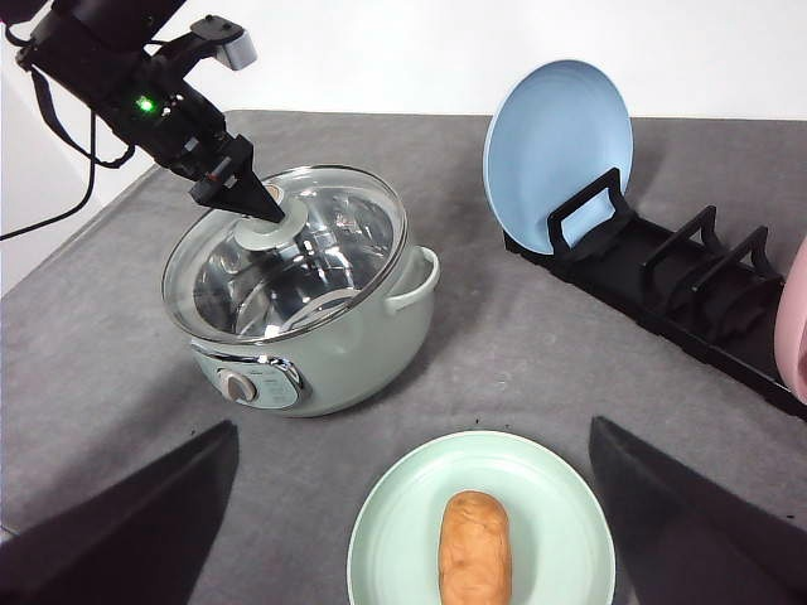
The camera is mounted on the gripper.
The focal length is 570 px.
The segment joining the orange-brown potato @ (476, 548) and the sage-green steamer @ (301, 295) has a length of 35 centimetres.
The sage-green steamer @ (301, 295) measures 23 centimetres across.
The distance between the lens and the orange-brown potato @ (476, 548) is 40 centimetres.
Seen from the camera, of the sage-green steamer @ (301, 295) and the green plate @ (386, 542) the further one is the sage-green steamer.
